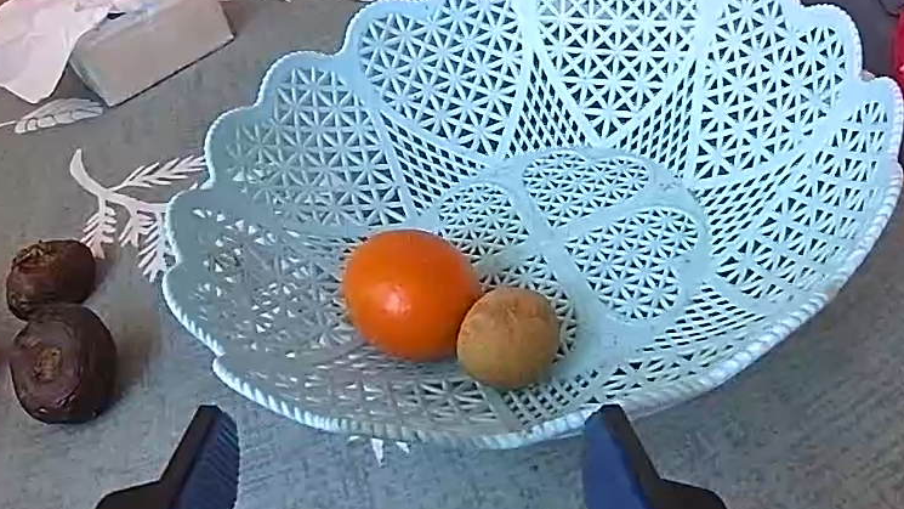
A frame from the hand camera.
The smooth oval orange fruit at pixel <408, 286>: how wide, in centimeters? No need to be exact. 4 cm
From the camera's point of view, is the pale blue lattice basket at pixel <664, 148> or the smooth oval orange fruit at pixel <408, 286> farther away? The pale blue lattice basket
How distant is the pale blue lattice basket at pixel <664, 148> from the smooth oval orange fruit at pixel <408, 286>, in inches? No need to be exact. 4 in
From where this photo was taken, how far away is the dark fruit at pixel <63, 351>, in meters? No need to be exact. 0.23 m
